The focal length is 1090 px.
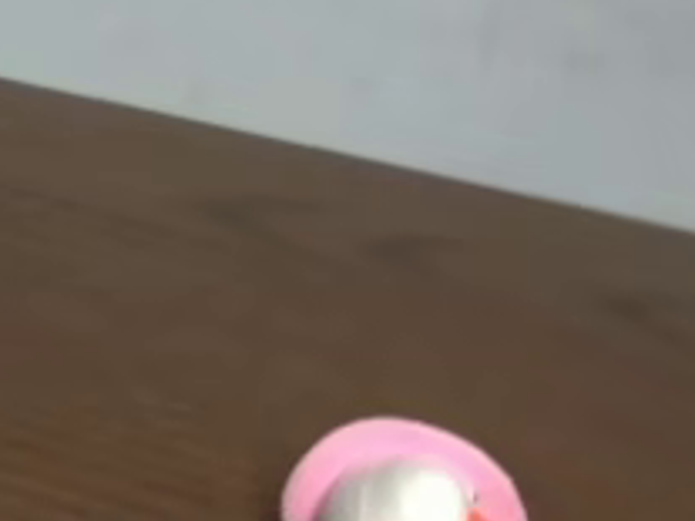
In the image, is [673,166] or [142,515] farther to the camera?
[673,166]

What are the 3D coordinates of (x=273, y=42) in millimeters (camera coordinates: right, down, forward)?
(-42, -119, 600)

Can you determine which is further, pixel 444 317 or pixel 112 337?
pixel 444 317

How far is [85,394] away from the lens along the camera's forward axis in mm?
387

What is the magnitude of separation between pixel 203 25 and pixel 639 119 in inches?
9.33

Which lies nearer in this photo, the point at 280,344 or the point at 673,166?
the point at 280,344

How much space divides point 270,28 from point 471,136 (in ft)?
0.41

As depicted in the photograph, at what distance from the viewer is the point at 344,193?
0.59 meters

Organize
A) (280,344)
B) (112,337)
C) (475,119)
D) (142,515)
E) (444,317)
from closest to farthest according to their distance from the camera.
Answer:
(142,515)
(112,337)
(280,344)
(444,317)
(475,119)

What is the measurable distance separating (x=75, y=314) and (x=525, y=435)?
0.18m

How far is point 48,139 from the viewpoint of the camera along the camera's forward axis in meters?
0.56

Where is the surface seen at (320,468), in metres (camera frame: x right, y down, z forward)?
(-0.009, 0.061, 0.324)

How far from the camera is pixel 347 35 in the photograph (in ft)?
1.96

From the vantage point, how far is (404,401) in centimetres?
44.1

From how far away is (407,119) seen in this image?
2.044 ft

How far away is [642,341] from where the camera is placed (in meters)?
0.53

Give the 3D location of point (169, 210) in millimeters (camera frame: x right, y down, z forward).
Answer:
(-87, -24, 524)

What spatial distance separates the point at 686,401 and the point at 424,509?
22.8 cm

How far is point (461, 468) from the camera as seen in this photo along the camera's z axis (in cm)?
31.6

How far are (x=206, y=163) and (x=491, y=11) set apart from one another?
167 millimetres

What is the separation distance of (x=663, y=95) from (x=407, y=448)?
361mm

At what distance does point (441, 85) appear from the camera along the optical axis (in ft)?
2.01

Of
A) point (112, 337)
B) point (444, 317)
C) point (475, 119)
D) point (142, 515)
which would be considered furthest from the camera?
point (475, 119)
